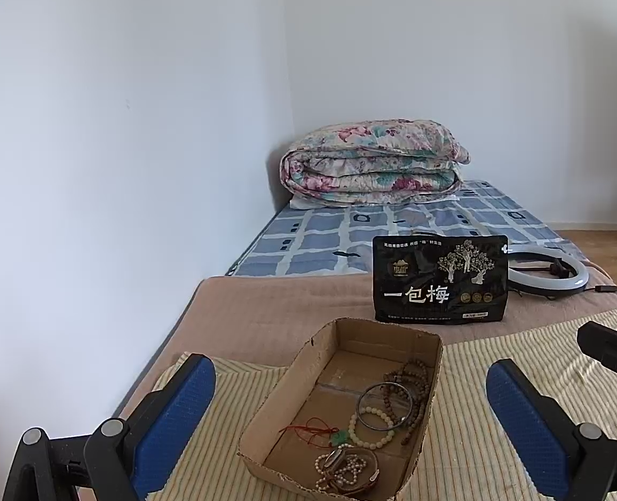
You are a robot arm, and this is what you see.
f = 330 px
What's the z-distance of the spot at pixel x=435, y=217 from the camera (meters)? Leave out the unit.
1.078
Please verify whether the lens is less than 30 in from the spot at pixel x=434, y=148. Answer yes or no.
no
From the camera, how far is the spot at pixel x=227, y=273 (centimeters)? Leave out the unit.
88.4
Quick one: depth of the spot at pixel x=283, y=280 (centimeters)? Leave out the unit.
73.5
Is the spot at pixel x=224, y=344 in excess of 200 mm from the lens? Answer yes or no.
yes
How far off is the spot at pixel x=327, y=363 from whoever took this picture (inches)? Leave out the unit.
18.4
